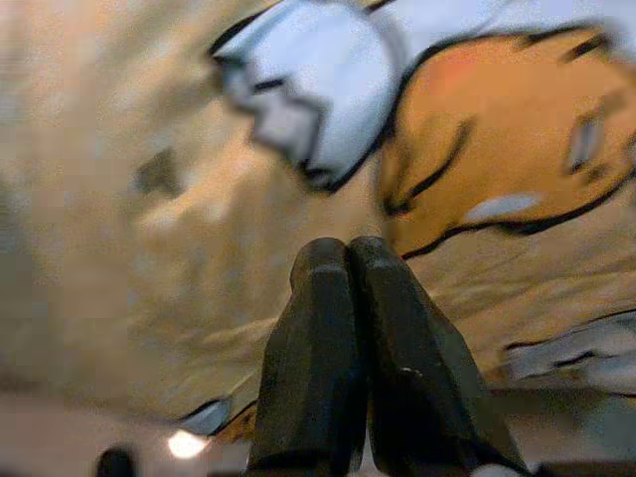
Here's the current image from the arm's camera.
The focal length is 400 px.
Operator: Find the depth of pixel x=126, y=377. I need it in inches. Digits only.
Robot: 10.7
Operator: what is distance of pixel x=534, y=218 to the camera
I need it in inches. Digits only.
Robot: 9.4
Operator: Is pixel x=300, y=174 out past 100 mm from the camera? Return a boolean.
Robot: True
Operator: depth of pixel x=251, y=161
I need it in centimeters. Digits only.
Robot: 21.3
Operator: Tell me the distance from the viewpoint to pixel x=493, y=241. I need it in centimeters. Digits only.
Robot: 25.0
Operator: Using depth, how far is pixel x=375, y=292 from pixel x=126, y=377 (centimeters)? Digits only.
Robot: 25.6
